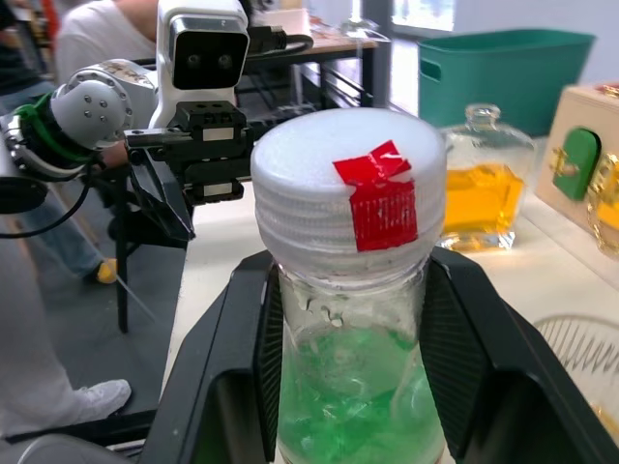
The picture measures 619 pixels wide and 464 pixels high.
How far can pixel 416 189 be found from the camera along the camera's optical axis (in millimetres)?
62

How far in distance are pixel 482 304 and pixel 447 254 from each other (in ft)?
0.06

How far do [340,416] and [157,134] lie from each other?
0.590 feet

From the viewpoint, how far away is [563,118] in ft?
1.38

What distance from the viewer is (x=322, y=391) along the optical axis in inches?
3.55

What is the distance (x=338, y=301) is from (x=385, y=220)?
2.1cm

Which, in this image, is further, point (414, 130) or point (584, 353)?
point (584, 353)

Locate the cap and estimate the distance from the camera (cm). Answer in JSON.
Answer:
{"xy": [347, 180], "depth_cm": 6.0}

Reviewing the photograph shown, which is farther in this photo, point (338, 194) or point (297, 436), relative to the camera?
point (297, 436)

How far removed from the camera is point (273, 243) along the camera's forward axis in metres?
0.07

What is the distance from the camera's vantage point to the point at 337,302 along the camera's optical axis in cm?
7.4

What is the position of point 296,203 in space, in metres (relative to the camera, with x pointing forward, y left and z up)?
(0.062, 0.002, 0.004)

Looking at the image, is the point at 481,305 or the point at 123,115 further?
the point at 123,115

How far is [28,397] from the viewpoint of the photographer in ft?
2.79

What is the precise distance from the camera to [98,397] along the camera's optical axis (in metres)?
1.03

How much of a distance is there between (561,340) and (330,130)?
0.621ft

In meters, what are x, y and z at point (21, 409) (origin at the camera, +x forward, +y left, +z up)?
(0.849, 0.653, -0.413)

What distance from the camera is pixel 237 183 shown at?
0.799ft
